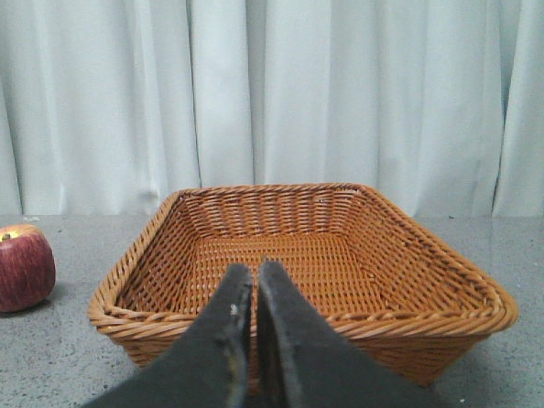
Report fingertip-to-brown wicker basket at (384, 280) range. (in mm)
About 298 millimeters

